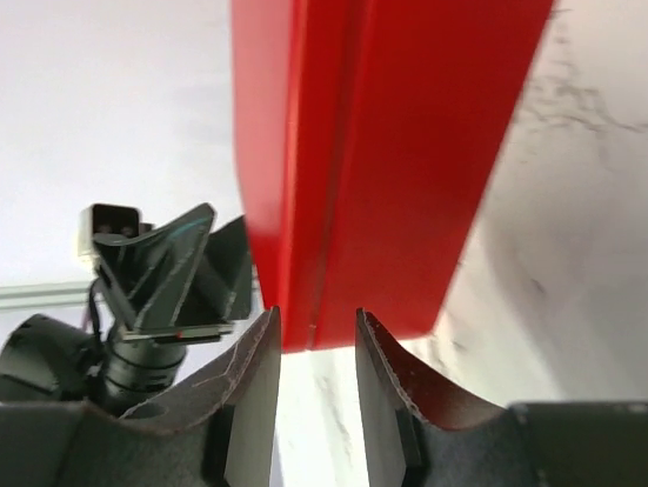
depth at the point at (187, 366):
28.5 in
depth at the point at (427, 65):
5.0 in
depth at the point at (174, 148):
19.2 in
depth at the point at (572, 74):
4.8 in
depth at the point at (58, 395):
12.9 in
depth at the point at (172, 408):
2.8 in
